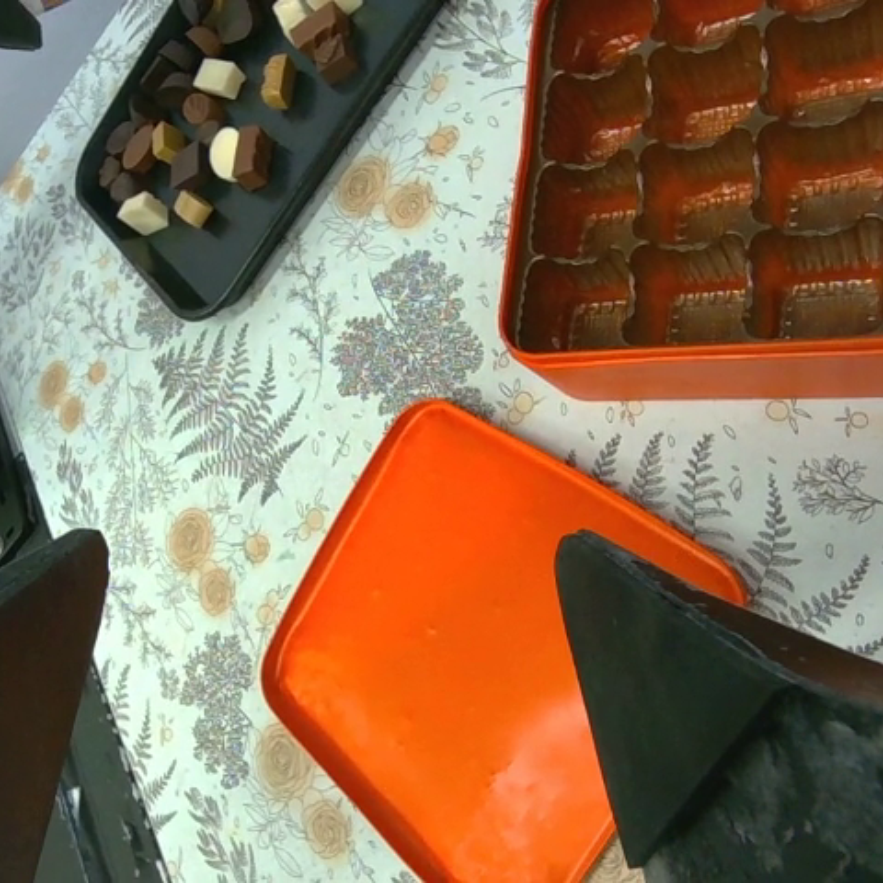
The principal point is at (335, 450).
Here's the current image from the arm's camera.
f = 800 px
Report the vector from the camera to the orange lid as three numbers in inches, with axes x forward, y right, z down. (14.8, 1.6, 4.4)
